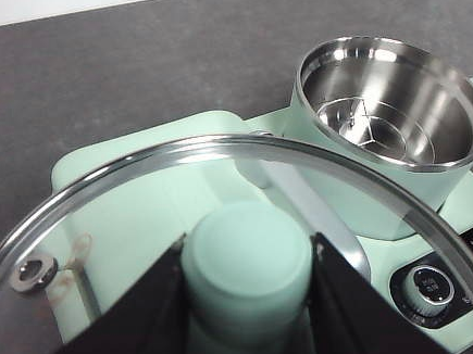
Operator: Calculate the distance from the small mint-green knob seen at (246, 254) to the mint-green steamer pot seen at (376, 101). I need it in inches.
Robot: approximately 15.3 in
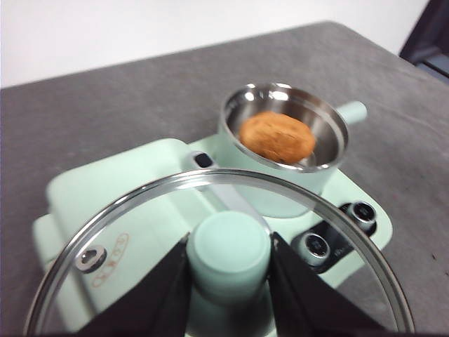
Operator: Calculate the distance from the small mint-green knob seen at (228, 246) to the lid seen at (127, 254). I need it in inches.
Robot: approximately 8.7 in
